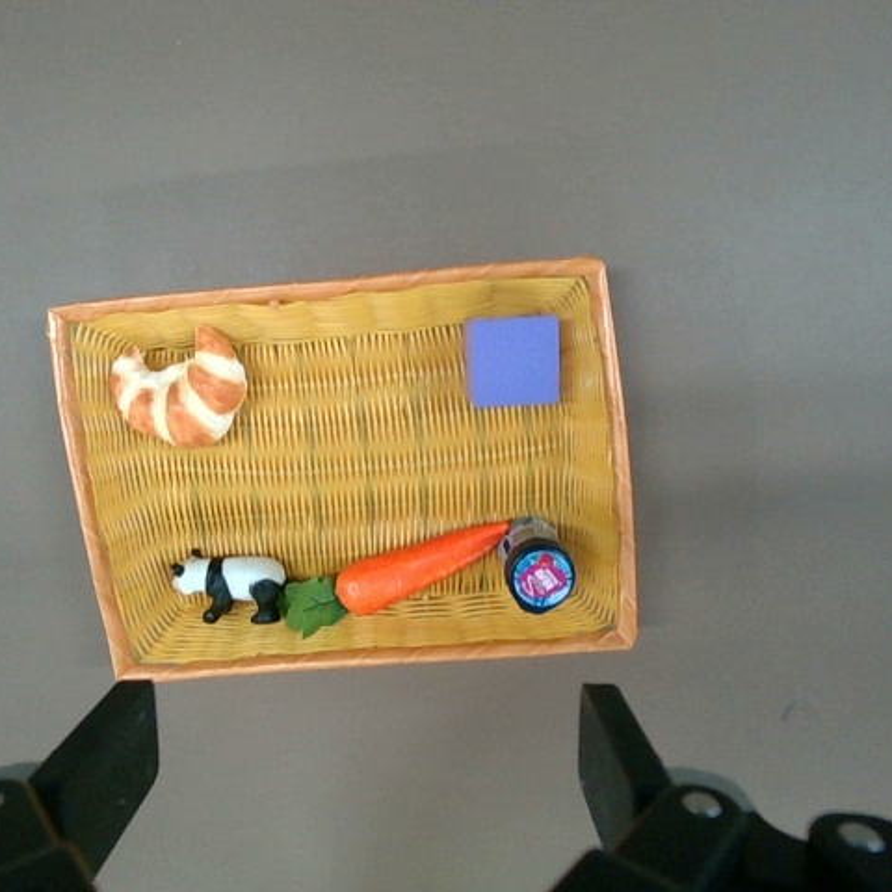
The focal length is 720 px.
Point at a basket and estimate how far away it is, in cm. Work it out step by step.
Location: (359, 454)
Opposite edges: (77, 495), (627, 450)
Size in pixels = sqrt((627 - 77)^2 + (495 - 450)^2) = 552 px
True size: about 39.7 cm
Distance = focal length * true size / size in pixels = 720 * 39.7 / 552 = 51.8 cm
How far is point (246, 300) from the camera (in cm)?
50.8
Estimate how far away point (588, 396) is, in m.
0.521
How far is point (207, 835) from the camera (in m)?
0.629
